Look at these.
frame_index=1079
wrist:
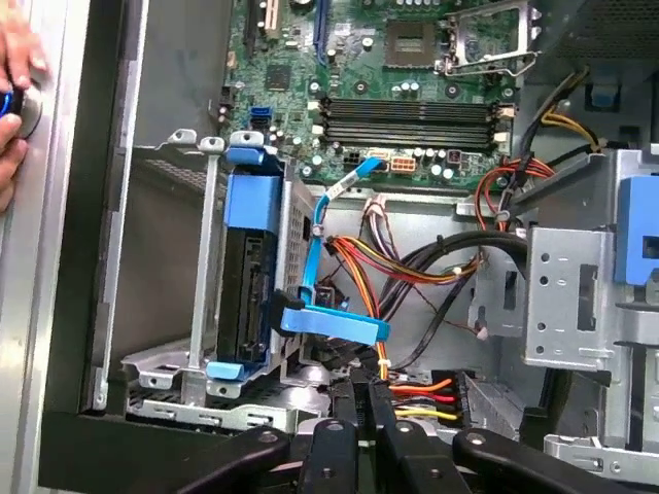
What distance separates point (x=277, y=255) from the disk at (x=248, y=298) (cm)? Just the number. 2.6
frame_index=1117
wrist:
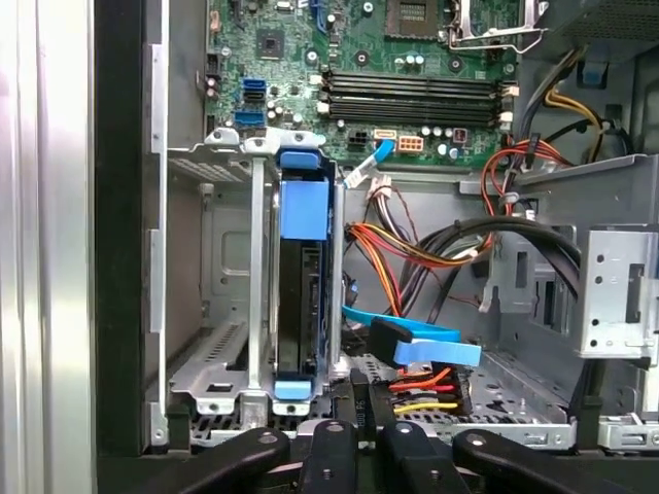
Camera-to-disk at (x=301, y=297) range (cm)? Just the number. 19.2
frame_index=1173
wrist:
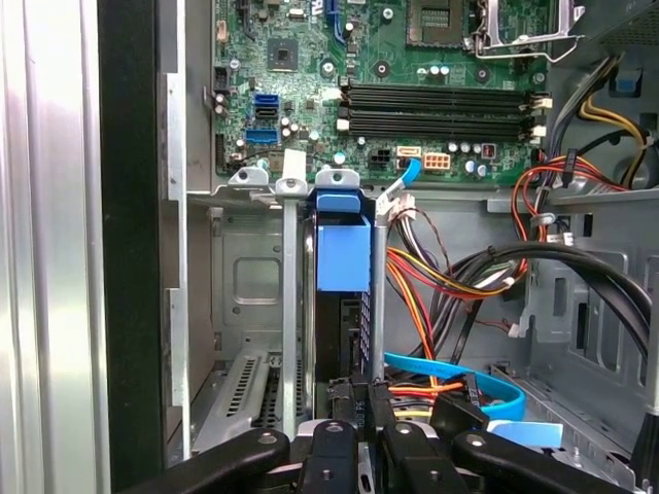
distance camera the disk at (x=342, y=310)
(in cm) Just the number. 16.8
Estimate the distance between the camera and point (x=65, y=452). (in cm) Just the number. 31.9
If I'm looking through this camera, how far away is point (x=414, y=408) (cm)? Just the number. 16.6
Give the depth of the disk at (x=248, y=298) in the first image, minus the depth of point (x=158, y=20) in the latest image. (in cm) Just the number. 6.5
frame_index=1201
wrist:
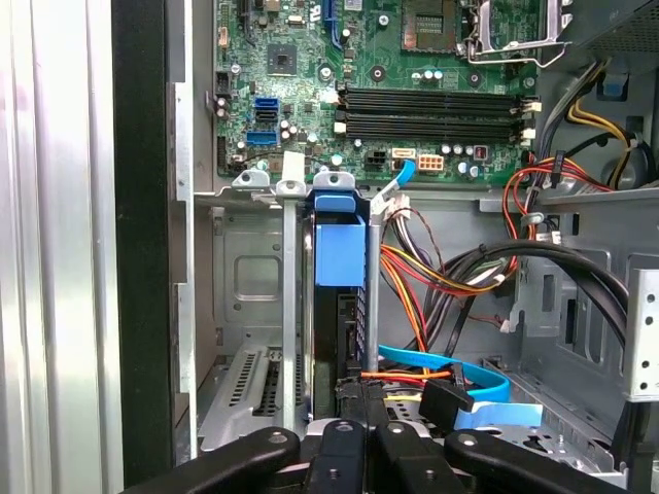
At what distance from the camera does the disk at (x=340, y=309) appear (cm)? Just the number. 17.9
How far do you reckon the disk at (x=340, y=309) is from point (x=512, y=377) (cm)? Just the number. 21.6
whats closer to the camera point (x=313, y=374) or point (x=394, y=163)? point (x=313, y=374)
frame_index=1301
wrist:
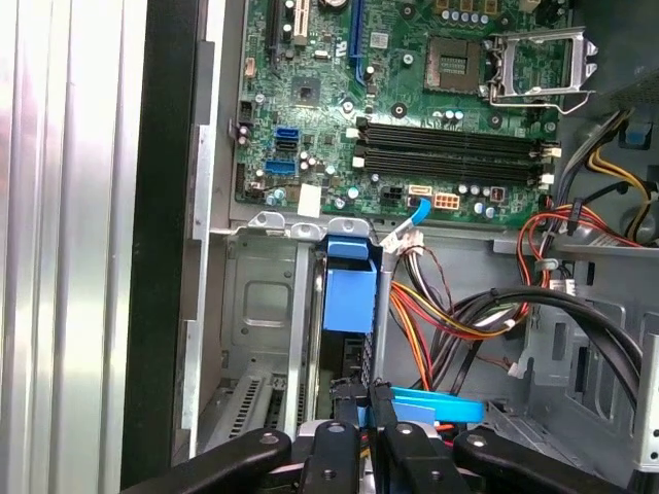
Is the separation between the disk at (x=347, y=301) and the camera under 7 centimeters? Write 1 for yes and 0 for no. 0
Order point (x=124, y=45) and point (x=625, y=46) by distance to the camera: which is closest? point (x=625, y=46)
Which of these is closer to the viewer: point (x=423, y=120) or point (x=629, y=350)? point (x=629, y=350)
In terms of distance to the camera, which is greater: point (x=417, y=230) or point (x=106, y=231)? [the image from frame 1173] point (x=417, y=230)
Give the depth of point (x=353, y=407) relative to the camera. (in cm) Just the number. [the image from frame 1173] 13.9
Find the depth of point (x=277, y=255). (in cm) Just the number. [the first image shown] 20.9
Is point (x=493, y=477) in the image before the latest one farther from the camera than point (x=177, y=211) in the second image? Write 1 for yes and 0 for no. 0
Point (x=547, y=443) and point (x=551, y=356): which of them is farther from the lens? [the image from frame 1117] point (x=551, y=356)
